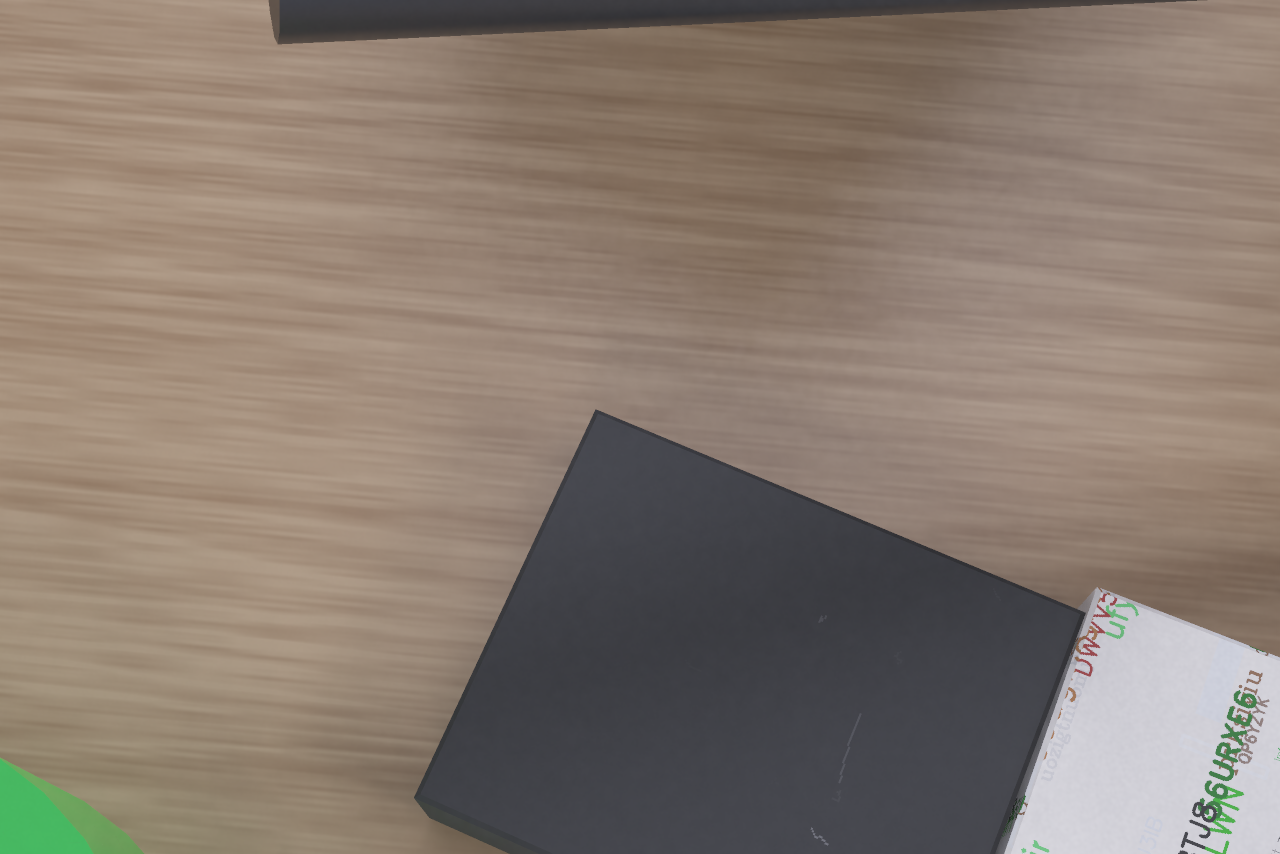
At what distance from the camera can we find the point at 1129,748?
0.305 meters

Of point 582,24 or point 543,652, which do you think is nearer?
point 582,24

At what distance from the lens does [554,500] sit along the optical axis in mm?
320

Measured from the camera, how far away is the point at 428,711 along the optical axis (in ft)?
1.098

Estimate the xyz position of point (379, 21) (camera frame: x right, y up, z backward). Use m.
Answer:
(-0.029, 0.044, -0.224)

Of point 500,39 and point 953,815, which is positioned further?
point 500,39

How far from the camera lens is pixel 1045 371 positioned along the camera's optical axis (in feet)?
1.158

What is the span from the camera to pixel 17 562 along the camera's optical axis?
342mm

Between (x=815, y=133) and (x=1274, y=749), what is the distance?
134 millimetres

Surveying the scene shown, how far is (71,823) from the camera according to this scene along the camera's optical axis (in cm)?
28.2

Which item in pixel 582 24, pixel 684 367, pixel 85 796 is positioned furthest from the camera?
pixel 684 367

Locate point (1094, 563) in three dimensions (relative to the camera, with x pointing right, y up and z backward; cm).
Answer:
(7.6, -2.3, -34.2)

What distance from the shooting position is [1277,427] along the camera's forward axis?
350mm

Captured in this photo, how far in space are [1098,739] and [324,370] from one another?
0.471 feet

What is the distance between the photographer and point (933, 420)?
0.350 meters

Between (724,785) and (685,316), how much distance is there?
0.089 meters

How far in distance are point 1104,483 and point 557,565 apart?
0.319 feet
